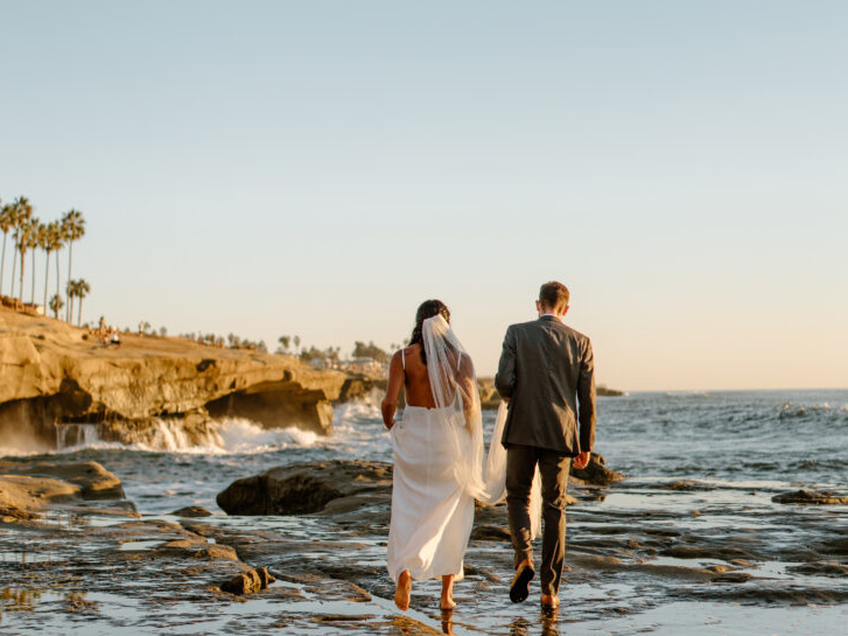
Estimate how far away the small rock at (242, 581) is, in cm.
728.3
